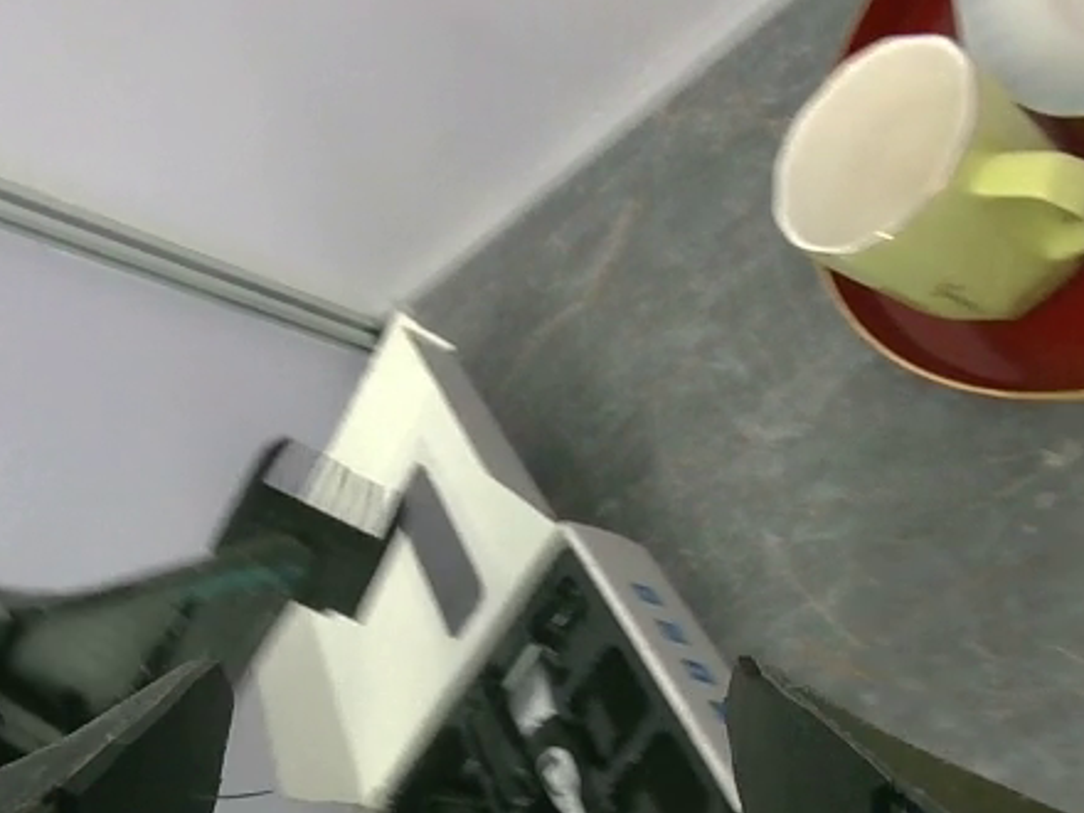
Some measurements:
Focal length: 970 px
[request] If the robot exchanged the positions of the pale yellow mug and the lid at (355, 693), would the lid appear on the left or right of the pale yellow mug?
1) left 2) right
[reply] 2)
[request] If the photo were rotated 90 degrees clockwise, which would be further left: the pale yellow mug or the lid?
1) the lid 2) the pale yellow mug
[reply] 1)
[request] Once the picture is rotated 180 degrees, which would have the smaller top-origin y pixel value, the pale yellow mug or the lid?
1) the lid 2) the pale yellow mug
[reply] 1)
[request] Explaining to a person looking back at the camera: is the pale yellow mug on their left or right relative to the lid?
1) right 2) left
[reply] 2)
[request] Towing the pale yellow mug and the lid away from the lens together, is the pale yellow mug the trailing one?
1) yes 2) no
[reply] 1)
